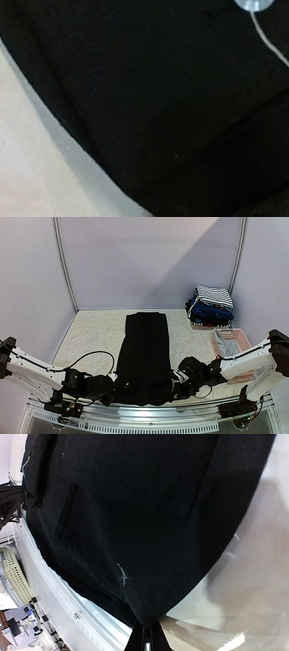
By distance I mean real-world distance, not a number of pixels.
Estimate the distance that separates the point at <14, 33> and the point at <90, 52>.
My estimate is 0.027 m.
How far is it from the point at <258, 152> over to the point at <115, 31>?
Approximately 0.052 m.
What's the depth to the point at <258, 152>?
About 0.092 m from the camera.
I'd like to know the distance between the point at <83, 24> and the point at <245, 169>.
Estimated: 0.060 m.
